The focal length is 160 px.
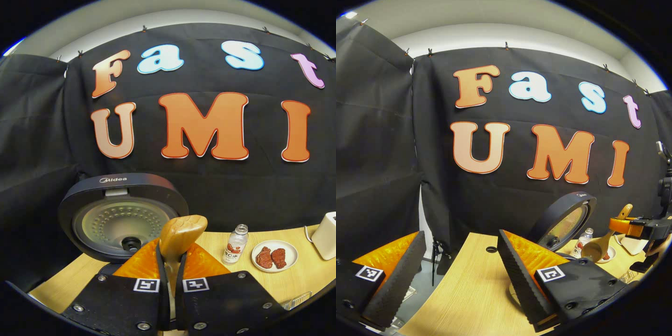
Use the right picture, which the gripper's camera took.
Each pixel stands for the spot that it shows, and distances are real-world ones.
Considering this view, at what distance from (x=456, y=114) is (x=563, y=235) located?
0.838m

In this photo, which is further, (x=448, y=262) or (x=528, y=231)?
(x=448, y=262)

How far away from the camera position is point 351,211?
316 millimetres

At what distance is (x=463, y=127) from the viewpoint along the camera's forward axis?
31.85 inches

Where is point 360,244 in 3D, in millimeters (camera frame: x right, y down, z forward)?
(-532, 358, 326)

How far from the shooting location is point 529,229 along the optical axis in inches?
33.26

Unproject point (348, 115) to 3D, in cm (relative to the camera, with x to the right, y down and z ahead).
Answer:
(-54.7, -24.0, 31.1)

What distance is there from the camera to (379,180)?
49.3 centimetres

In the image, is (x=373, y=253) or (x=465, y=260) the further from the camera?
(x=465, y=260)

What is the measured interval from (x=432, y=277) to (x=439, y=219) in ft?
2.470

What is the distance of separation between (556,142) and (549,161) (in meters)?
0.114

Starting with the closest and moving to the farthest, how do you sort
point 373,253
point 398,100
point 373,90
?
point 373,253, point 373,90, point 398,100

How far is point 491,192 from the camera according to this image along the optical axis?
84.6 centimetres

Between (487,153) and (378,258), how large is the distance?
770mm

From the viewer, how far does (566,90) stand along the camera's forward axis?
749 millimetres

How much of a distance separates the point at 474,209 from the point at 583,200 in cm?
71.5

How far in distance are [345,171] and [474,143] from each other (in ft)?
2.132

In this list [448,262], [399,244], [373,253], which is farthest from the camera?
[448,262]

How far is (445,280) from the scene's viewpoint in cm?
39.1

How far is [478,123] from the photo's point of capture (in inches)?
31.40

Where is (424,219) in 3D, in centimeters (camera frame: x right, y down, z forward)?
(-53.4, 41.3, 90.2)

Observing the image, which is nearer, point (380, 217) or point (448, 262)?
point (380, 217)

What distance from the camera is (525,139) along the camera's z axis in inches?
30.66
